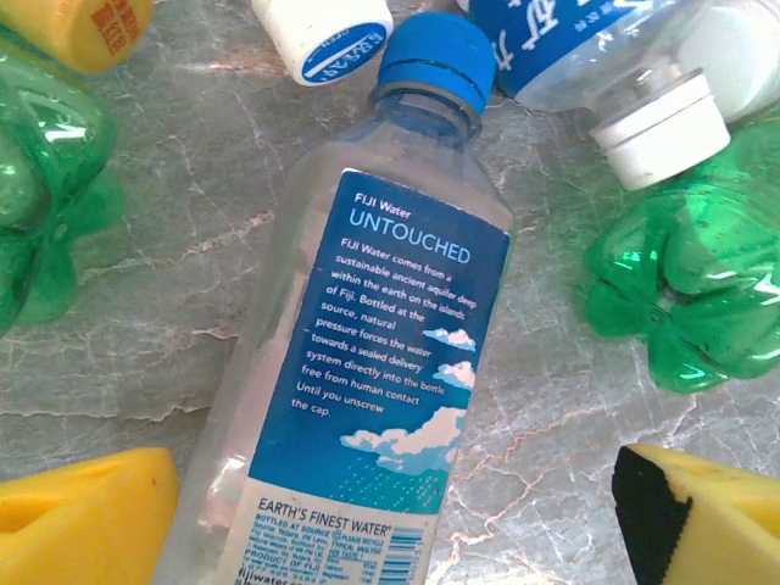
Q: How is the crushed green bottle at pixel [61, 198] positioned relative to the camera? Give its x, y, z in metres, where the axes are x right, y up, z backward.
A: (-0.066, 0.019, -0.097)
